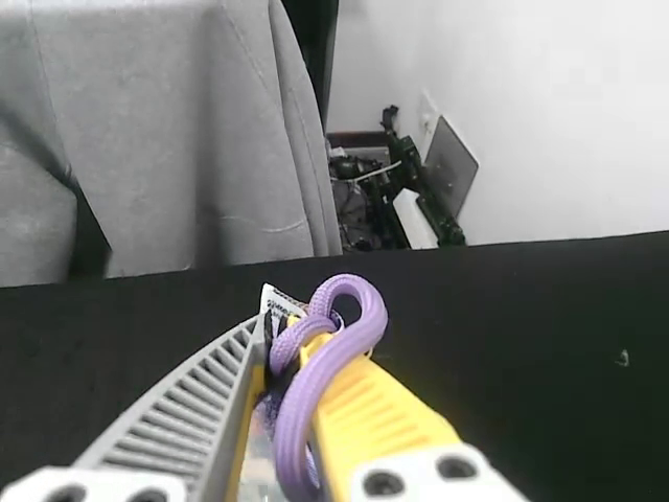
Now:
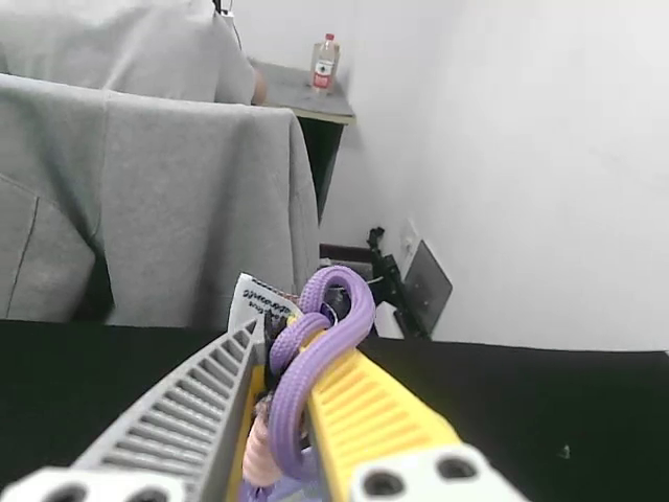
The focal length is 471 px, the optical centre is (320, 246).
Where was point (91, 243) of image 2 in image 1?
[68, 182]
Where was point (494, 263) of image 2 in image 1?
[526, 133]
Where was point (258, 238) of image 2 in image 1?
[253, 152]
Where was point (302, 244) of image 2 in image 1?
[305, 150]
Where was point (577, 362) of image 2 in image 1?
[633, 247]
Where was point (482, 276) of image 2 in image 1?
[512, 150]
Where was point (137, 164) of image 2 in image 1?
[90, 83]
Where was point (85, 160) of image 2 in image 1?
[28, 88]
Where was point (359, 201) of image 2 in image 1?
[367, 78]
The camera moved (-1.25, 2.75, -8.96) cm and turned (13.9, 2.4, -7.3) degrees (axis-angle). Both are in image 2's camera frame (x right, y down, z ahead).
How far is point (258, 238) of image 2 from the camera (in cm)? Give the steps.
Same point in image 1: (253, 152)
Lens distortion: small
Corrected for the turn = (253, 152) rotated by (-13.9, -2.4, 7.3) degrees = (239, 258)
Shift in y = 258 - 238 = 20 px
Pixels from centre = 258 - 246 = 12 px
Depth = (focal length * move down - pixels from centre * move ahead) / shift = (471 * 2.75 - 12 * (-8.96)) / 20 = (1295.25 - (-107.52)) / 20 = 1402.77 / 20 = 70.1 cm
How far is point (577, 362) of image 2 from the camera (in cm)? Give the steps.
Same point in image 1: (633, 247)
Lens distortion: small
Corrected for the turn = (633, 247) rotated by (-13.9, -2.4, 7.3) degrees = (607, 402)
Shift in y = 402 - 362 = 40 px
Pixels from centre = 402 - 246 = 156 px
Depth = (focal length * move down - pixels from centre * move ahead) / shift = (471 * 2.75 - 156 * (-8.96)) / 40 = (1295.25 - (-1397.76)) / 40 = 2693.01 / 40 = 67.3 cm
